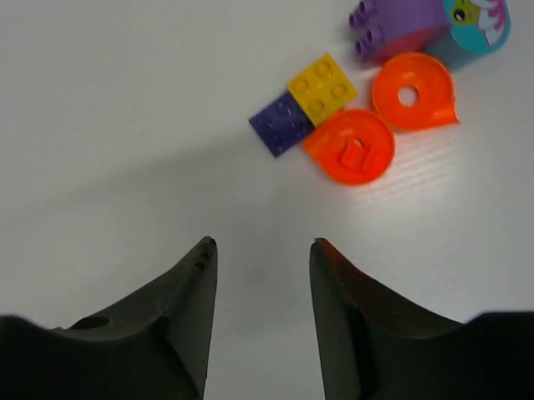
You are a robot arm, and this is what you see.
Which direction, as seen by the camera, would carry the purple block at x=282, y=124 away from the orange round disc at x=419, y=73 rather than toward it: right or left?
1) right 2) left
2)
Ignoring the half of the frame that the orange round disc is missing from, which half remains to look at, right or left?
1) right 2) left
1)
